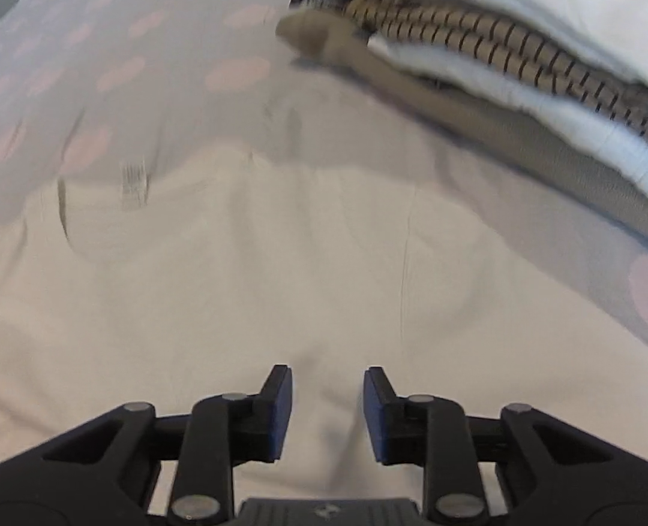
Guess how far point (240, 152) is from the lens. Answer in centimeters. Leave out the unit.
36.2
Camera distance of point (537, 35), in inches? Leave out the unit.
9.6
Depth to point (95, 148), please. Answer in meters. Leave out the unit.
0.425
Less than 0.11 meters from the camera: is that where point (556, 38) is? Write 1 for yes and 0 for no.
0
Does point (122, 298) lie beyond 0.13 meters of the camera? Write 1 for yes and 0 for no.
1
